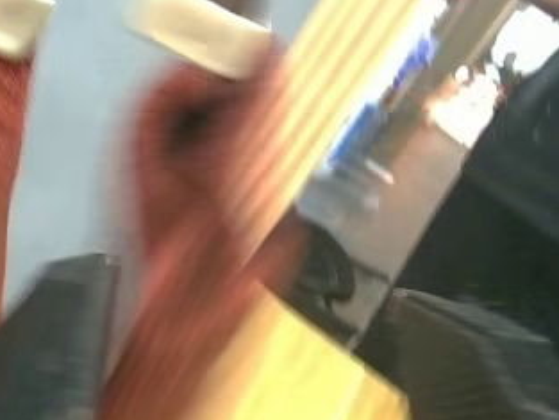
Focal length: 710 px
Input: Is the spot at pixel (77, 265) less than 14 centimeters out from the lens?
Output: yes
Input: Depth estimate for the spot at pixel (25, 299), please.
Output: 8 centimeters
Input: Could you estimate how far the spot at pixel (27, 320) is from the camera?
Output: 8 centimeters
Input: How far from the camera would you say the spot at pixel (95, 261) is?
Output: 9 centimeters
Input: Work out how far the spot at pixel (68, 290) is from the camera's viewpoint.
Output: 8 centimeters
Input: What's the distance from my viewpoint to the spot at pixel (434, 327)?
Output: 10 centimeters
